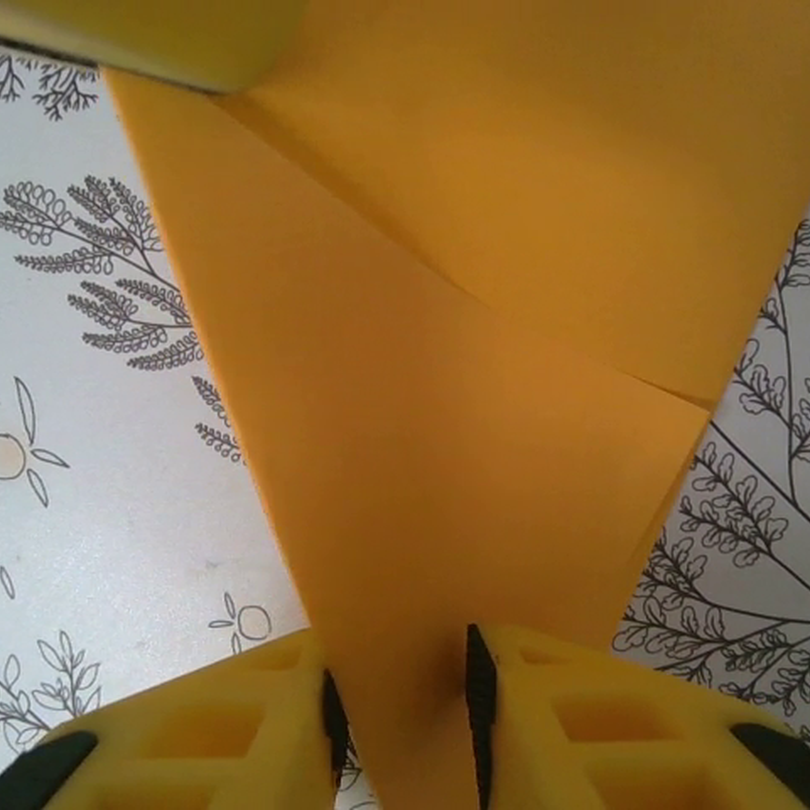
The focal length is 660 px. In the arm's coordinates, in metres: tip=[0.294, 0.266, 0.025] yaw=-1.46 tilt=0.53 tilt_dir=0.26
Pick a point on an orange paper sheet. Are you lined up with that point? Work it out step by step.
Orange paper sheet: pixel (458, 471)
Going straight down, the gripper lands at: (411, 649)
Gap right in the picture ≈ 0.008 m
Gap up in the picture ≈ 0.025 m
Picture right, in the arm's axes = (cos(yaw), sin(yaw)) = (cos(-1.46), sin(-1.46)) = (0.111, -0.994)
Picture up, in the arm's axes = (-sin(yaw), cos(yaw)) = (0.994, 0.111)
Move = gap right · picture right + gap up · picture up = 0.008 · (0.111, -0.994) + 0.025 · (0.994, 0.111) = (0.026, -0.005) m
New position = tip + move = (0.294, 0.266) + (0.026, -0.005) = (0.320, 0.261) m
Distance to move = √(0.026² + (-0.005)²) = 0.026 m
Lined up (within 0.02 m)? 0.026 ≥ 0.02, so no
